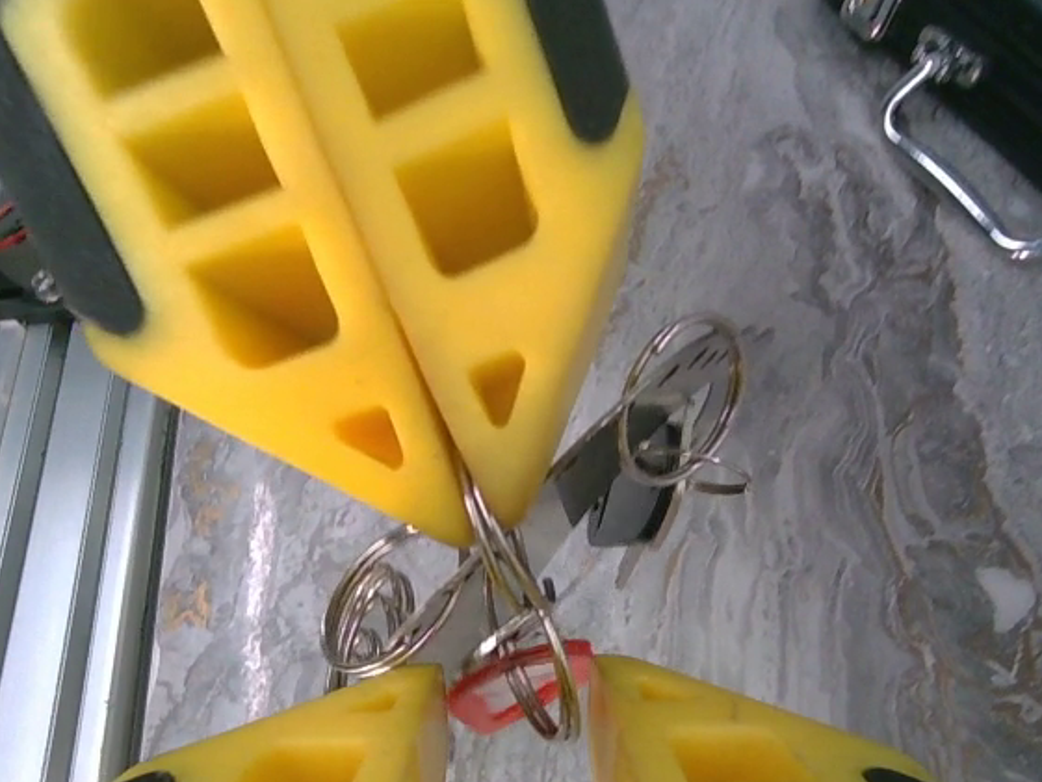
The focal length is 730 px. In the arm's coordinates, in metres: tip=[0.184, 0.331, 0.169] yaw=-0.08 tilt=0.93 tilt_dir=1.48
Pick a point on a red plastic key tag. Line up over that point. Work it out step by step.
Red plastic key tag: at (481, 703)
Where the gripper would land: (518, 762)
Gap right in the picture: about -0.005 m
Gap up in the picture: about 0.002 m
Picture right, in the arm's axes = (cos(yaw), sin(yaw)) = (cos(-0.08), sin(-0.08)) = (0.997, -0.080)
Picture up, in the arm's axes = (-sin(yaw), cos(yaw)) = (0.080, 0.997)
Move = gap right * picture right + gap up * picture up = -0.005 * (0.997, -0.080) + 0.002 * (0.080, 0.997) = (-0.005, 0.002) m
Target = tip + move = (0.184, 0.331) + (-0.005, 0.002) = (0.179, 0.333) m
Distance to move = sqrt((-0.005)^2 + 0.002^2) = 0.005 m
Lined up to begin with (within 0.02 m)? 0.005 < 0.02, so yes
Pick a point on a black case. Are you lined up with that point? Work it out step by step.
Black case: at (1035, 25)
Where the gripper would land: (518, 762)
Gap right in the picture: about 0.212 m
Gap up in the picture: about 0.258 m
Picture right, in the arm's axes = (cos(yaw), sin(yaw)) = (cos(-0.08), sin(-0.08)) = (0.997, -0.080)
Picture up, in the arm's axes = (-sin(yaw), cos(yaw)) = (0.080, 0.997)
Move = gap right * picture right + gap up * picture up = 0.212 * (0.997, -0.080) + 0.258 * (0.080, 0.997) = (0.232, 0.240) m
Target = tip + move = (0.184, 0.331) + (0.232, 0.240) = (0.416, 0.571) m
Distance to move = sqrt(0.232^2 + 0.240^2) = 0.334 m
Lined up (within 0.02 m)? 0.334 >= 0.02, so no
